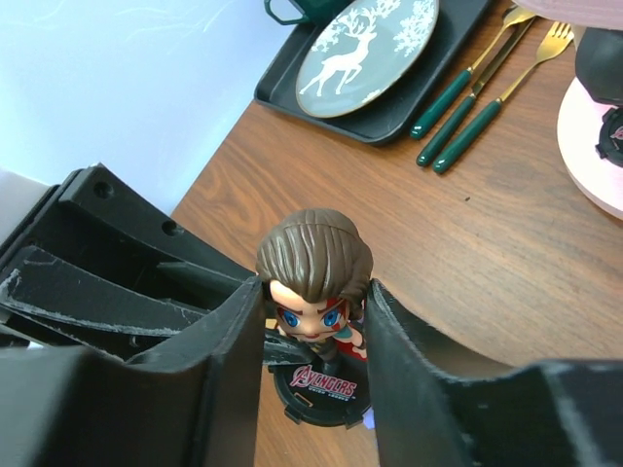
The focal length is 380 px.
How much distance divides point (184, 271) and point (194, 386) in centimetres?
14.2

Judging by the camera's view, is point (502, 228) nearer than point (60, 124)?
Yes

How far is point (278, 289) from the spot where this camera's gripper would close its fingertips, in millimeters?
25

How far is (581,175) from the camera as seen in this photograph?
25.7cm

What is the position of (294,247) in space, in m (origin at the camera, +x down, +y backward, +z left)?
(0.003, -0.130, 0.008)

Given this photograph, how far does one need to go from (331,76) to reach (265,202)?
0.197m

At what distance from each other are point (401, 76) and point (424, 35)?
0.057 meters

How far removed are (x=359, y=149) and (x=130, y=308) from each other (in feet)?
1.137

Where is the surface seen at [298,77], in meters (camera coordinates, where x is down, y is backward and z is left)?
(-0.236, -0.554, 0.030)

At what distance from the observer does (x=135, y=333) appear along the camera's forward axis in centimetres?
15.2

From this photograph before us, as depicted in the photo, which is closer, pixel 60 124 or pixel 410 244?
pixel 410 244

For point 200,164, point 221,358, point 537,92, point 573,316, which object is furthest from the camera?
point 200,164

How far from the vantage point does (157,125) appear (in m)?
0.648

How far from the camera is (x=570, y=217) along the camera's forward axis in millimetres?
278

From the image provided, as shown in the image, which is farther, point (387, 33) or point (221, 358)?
point (387, 33)

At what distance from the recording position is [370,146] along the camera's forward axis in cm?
44.0

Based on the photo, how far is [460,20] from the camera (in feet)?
1.377

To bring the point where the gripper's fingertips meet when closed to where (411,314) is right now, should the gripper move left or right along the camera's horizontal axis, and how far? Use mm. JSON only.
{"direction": "right", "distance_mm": 26}

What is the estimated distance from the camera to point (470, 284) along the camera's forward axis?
30.6 centimetres

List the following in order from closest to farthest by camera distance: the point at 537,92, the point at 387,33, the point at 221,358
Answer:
the point at 221,358
the point at 537,92
the point at 387,33

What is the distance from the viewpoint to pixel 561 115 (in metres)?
0.282

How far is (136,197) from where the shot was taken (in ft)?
0.568

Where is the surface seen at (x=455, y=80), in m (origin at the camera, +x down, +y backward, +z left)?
(-0.159, -0.380, -0.136)

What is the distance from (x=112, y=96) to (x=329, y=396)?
1.993ft

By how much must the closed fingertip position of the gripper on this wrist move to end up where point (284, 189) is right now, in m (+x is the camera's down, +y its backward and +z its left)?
(-0.085, -0.362, 0.045)

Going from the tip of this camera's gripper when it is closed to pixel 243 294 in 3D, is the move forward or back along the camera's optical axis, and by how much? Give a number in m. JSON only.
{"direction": "back", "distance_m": 0.029}

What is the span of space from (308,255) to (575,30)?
9.59 inches
